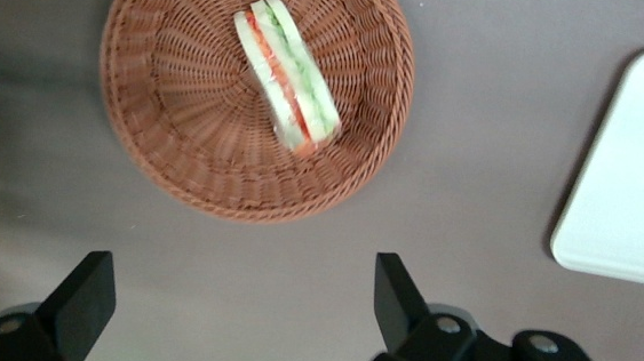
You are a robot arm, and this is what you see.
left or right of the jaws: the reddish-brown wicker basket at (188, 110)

left

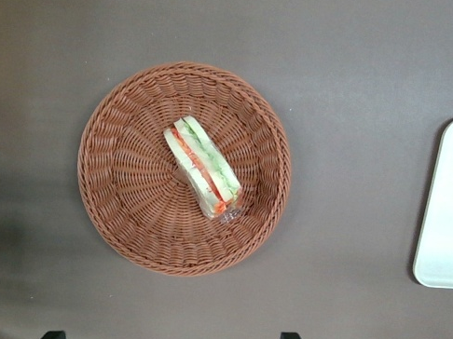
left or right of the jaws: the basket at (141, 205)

left

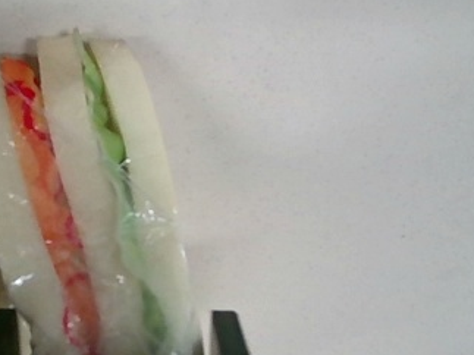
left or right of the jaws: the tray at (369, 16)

right

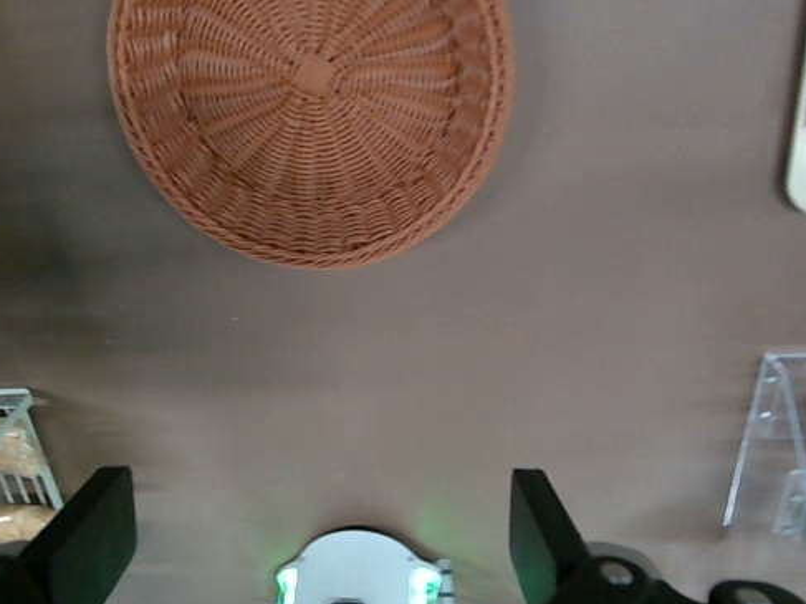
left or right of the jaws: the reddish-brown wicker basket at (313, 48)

left

